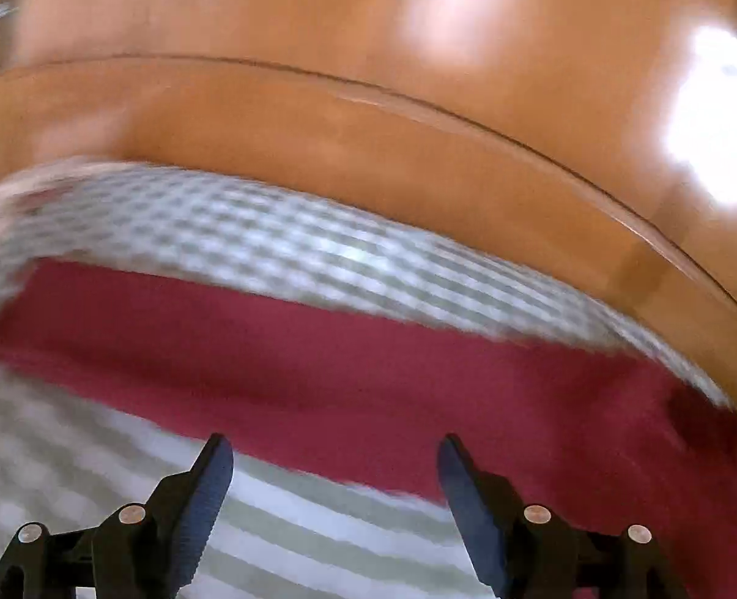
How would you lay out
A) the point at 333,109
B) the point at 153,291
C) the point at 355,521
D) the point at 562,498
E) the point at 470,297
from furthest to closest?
the point at 333,109
the point at 470,297
the point at 153,291
the point at 562,498
the point at 355,521

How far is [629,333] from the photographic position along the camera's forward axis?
1.345ft

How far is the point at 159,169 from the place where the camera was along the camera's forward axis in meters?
0.410

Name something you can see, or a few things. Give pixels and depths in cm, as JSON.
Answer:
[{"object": "dark red garment", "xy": [337, 379], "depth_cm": 23.8}, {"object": "glossy orange-brown wooden panel", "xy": [398, 90], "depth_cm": 40.6}, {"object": "grey-and-white checked cloth", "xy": [325, 598], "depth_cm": 13.0}]

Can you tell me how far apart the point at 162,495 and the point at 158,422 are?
12.6cm

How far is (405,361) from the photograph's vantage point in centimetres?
26.9

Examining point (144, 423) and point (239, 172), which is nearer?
point (144, 423)

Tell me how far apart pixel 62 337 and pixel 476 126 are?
461 mm

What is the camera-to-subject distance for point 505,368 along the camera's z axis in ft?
0.959

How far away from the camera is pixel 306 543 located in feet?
0.492

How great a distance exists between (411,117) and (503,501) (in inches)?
17.25

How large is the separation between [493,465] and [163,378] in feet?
0.699

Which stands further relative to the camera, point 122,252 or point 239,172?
point 239,172

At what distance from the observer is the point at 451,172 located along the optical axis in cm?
44.9

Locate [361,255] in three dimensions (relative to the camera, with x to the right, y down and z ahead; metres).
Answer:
(-0.007, -0.042, 0.363)

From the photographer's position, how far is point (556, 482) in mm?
210

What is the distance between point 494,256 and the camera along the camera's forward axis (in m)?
0.456

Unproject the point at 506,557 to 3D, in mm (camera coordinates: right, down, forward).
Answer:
(31, 52, 62)
